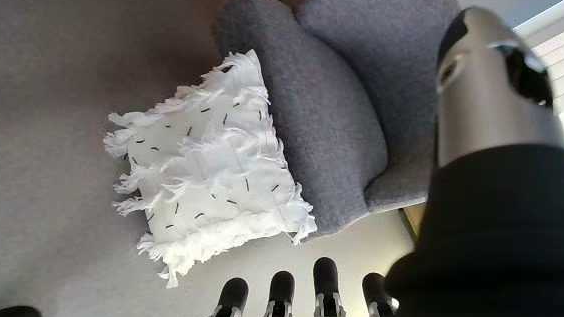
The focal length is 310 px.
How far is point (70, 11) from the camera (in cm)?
81.0
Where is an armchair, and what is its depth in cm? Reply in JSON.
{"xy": [330, 92], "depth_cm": 86.9}
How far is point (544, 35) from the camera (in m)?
1.489
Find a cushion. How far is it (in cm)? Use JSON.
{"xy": [210, 186], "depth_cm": 64.6}
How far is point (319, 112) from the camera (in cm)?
78.7
